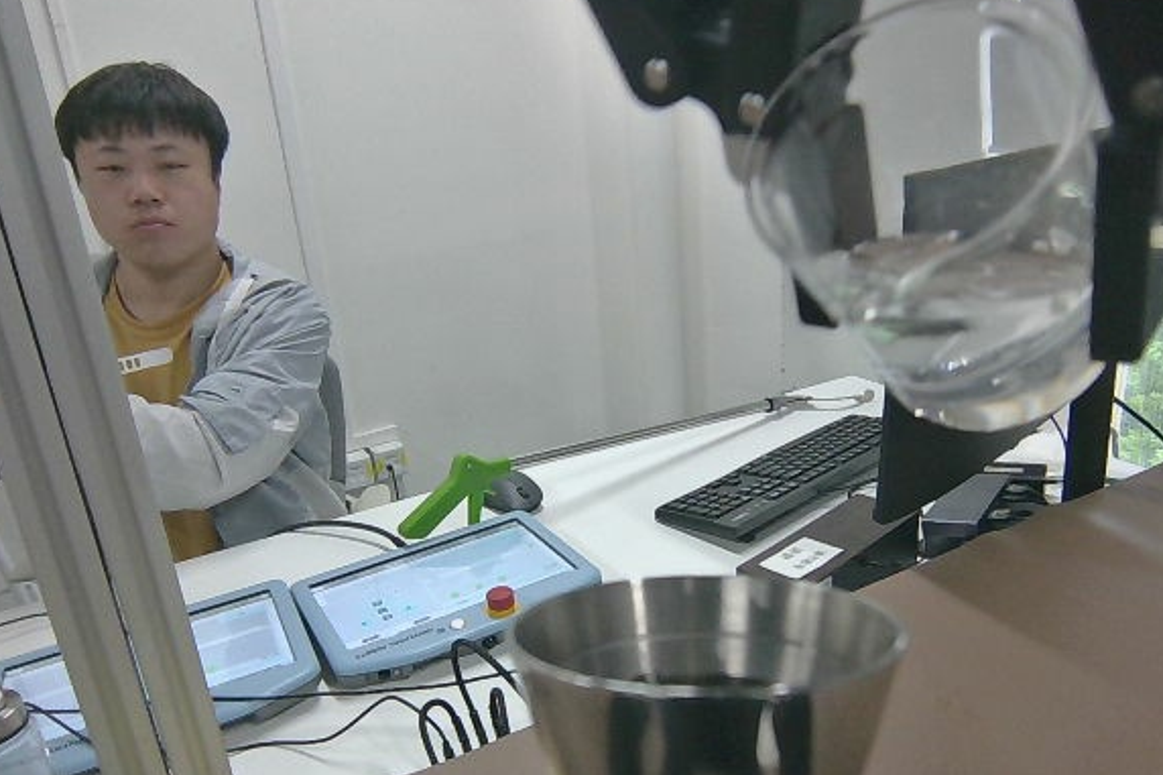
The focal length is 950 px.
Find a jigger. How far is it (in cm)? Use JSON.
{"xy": [704, 763], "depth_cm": 9.6}
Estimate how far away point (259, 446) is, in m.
1.209
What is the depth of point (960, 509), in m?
1.073
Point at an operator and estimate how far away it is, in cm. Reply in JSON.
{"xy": [177, 356], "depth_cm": 125.6}
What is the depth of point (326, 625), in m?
0.984
